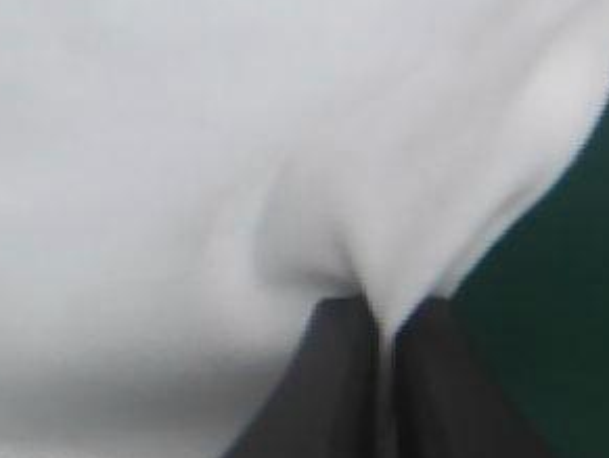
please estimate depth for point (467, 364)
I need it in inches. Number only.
4
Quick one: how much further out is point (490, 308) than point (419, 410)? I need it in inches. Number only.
3
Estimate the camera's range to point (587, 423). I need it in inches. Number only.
7
